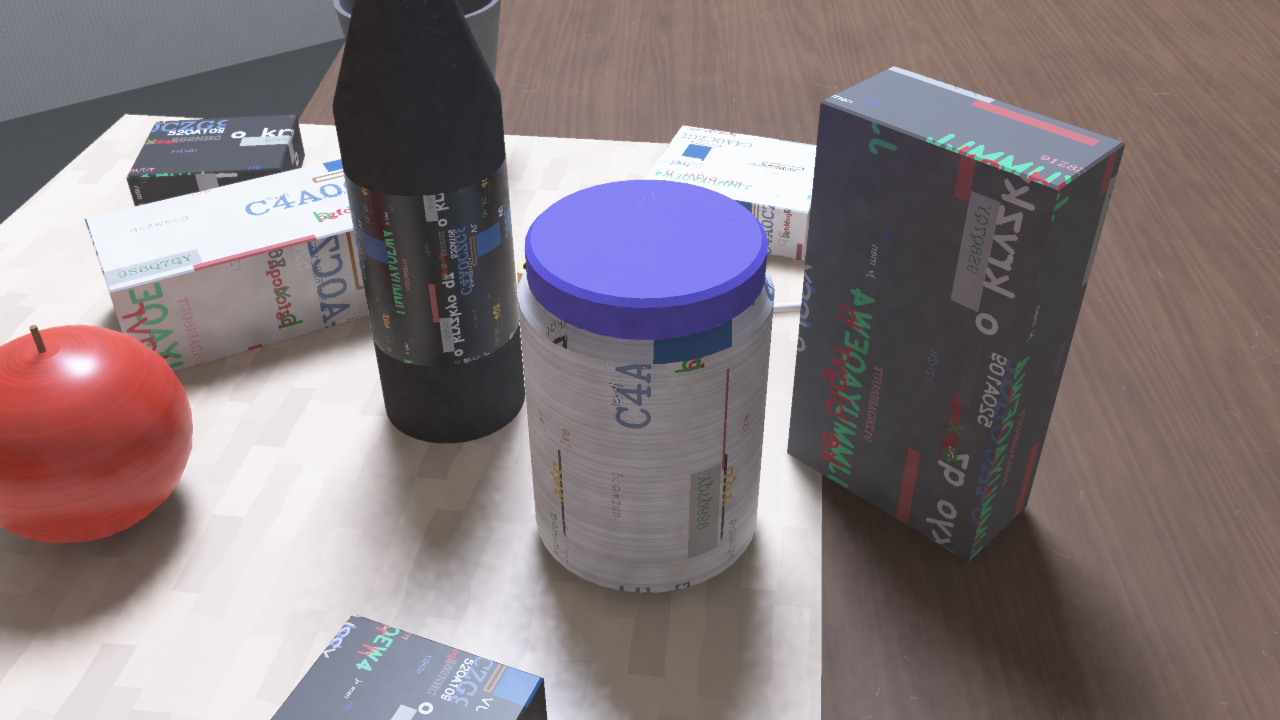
The box @ [941, 298], length end to end, in centimetres? Roughly is fine. Leave out the unit.
16

Estimate the actual length of the jar. (Unit: centimetres) Roughly is fine. Leave out the unit.
14

Please work out how wide the jar is. (Unit: centimetres) Roughly is fine. Leave out the unit.
8

need width of the box @ [941, 298]
(Unit: centimetres) Roughly is fine. Leave out the unit.
9

